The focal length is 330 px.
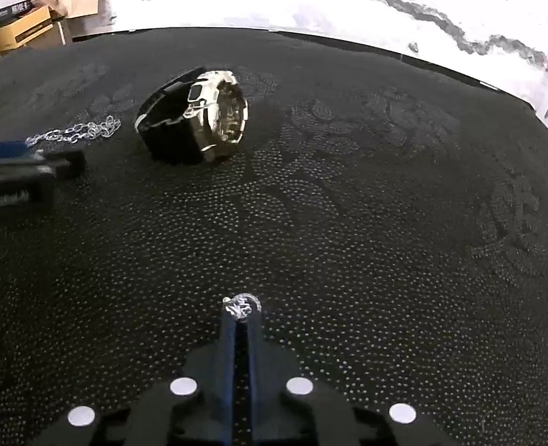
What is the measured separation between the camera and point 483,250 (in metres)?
0.165

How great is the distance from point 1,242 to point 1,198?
67mm

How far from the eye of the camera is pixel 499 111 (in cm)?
29.9

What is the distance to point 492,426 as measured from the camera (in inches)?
4.02

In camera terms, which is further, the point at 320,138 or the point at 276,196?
the point at 320,138

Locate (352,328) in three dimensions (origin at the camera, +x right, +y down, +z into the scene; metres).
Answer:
(0.034, 0.044, 0.131)

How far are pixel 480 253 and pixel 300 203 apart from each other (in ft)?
0.363

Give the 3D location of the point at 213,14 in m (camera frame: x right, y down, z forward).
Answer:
(-0.253, -0.980, 1.289)

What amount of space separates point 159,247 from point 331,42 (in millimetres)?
1493

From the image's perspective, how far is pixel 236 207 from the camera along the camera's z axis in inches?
6.61

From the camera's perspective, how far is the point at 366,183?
0.188 metres

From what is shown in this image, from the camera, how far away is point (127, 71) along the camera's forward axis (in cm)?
26.9

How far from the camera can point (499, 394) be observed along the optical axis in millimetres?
112

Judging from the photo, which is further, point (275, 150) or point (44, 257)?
point (275, 150)

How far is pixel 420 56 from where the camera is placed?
1.295 m

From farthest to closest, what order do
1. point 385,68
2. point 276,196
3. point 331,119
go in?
point 385,68 → point 331,119 → point 276,196

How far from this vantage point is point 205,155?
17.4cm

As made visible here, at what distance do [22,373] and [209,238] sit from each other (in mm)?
110

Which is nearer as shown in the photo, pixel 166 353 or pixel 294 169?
pixel 166 353

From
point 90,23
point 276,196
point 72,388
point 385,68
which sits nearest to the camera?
point 72,388

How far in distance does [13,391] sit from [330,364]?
13.8 cm

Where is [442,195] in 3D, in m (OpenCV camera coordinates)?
(0.108, -0.019, 0.190)

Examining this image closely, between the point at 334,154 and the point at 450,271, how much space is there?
9.9 centimetres
